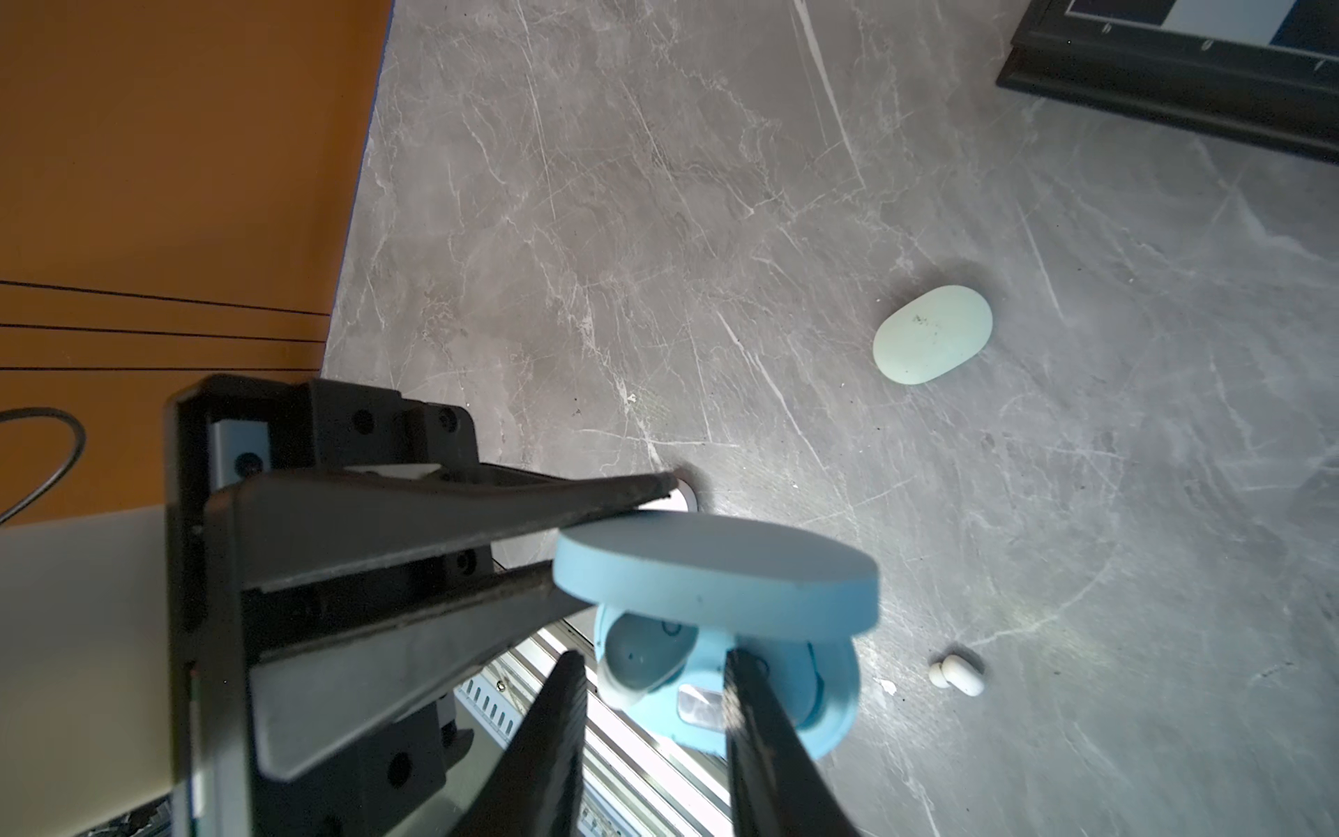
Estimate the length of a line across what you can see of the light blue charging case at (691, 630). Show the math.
Actual size: about 5.7 cm
Edges: (597, 614), (856, 659)
Size in the image = sqrt((856 - 597)^2 + (659 - 614)^2) = 263 px
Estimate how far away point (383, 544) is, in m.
0.086
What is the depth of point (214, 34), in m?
0.419
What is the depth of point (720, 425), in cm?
33.8
